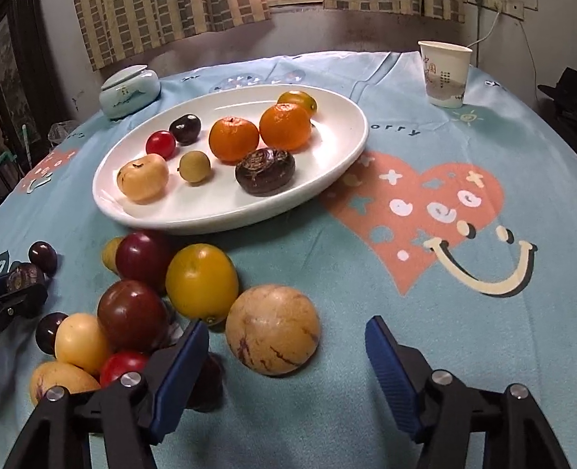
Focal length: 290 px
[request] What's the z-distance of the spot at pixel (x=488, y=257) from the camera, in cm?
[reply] That's 14.3 cm.
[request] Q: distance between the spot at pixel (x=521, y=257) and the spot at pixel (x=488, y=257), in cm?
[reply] It's about 2.7 cm.
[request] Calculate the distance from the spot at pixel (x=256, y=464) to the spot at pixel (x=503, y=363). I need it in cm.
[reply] ~12.4 cm
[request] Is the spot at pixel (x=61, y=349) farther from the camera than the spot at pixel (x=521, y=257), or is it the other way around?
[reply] The spot at pixel (x=521, y=257) is further.
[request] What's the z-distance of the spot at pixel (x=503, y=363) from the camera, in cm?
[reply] Maybe 9.9 cm.
